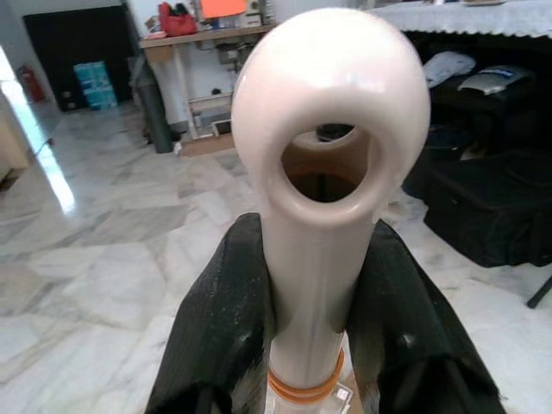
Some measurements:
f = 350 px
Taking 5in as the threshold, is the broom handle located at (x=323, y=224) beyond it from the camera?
no
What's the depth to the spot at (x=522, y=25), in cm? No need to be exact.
122cm, roughly.
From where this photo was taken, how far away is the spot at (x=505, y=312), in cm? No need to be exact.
100cm.
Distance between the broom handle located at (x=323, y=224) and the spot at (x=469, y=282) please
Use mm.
Roughly 1224mm.
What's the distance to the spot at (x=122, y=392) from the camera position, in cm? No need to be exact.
About 91cm.
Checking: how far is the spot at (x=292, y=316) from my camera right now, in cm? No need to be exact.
About 8cm.
